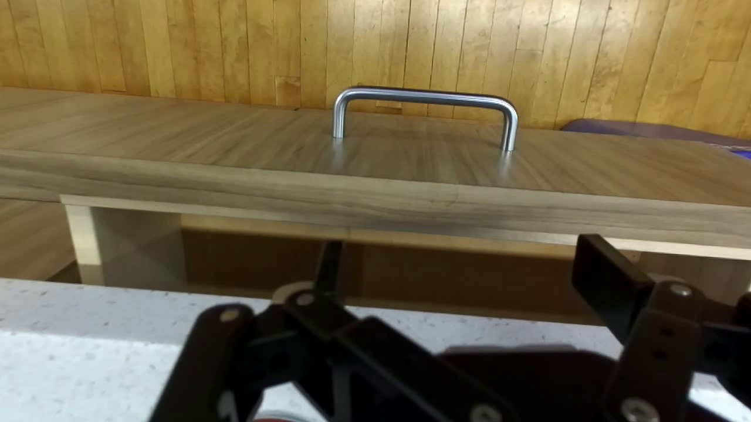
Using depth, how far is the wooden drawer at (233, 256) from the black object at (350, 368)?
About 26.1 cm
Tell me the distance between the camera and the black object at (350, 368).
About 9.0 cm
